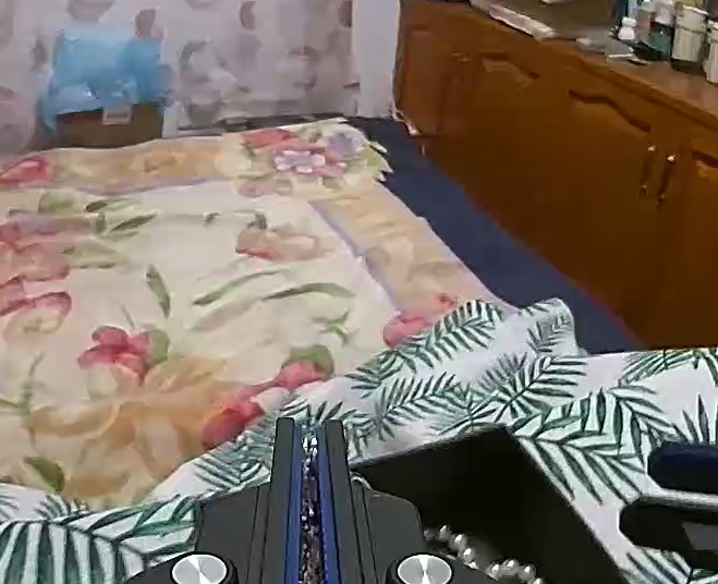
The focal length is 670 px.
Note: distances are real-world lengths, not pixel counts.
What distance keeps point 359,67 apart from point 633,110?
1.032 m

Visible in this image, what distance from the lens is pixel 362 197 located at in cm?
122.1

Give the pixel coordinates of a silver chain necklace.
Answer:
(311, 576)

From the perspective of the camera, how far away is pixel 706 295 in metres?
1.284

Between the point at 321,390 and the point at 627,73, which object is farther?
the point at 627,73

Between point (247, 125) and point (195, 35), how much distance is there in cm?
32.7

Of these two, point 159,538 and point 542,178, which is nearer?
point 159,538

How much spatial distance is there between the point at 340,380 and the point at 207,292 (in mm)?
281

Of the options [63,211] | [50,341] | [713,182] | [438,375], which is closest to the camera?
[438,375]

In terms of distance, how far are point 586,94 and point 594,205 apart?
0.875 ft

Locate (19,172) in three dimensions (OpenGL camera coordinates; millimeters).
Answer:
(-646, 226, -1149)

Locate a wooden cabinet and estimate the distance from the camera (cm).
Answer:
(692, 163), 126.1 cm

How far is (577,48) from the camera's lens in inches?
60.04

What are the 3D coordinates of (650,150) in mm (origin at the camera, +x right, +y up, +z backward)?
(645, 304, -1355)

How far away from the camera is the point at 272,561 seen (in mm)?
84

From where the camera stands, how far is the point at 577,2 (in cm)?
155.2

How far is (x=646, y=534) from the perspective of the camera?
0.171 m

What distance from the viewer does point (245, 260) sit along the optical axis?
0.995 m

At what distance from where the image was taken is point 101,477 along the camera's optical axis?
60.4cm
